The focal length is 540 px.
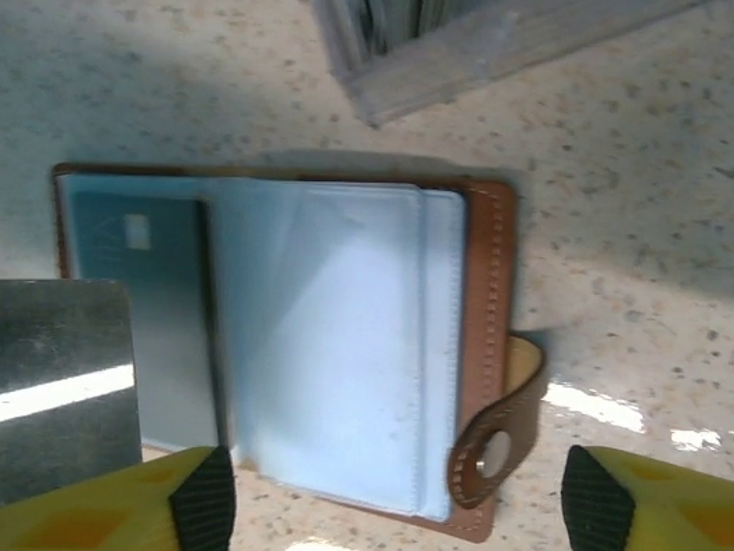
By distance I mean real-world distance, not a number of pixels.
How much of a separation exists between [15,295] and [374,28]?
0.087 meters

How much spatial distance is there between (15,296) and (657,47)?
143 millimetres

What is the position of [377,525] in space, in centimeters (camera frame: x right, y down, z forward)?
(0.4, 8.3, 17.9)

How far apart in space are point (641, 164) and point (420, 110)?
5.5 cm

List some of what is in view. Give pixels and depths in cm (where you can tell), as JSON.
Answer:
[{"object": "card holder", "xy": [348, 350], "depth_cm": 15.4}, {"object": "clear tray", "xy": [500, 39]}]

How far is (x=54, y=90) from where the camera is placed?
187mm

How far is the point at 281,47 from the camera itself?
149 millimetres

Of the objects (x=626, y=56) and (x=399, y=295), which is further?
(x=399, y=295)

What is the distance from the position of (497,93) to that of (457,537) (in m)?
0.131

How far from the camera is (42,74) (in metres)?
0.187

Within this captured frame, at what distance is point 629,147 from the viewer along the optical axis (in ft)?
0.396

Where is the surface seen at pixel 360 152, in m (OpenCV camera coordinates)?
(-0.002, -0.033, 0.148)

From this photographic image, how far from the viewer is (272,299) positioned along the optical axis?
160 mm

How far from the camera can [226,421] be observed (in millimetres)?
179

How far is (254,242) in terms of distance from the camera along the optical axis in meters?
0.158

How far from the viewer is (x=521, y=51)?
4.86 inches

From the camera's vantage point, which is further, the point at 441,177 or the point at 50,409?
the point at 441,177

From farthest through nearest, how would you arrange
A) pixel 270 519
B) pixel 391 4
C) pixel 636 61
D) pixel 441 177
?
1. pixel 270 519
2. pixel 441 177
3. pixel 636 61
4. pixel 391 4
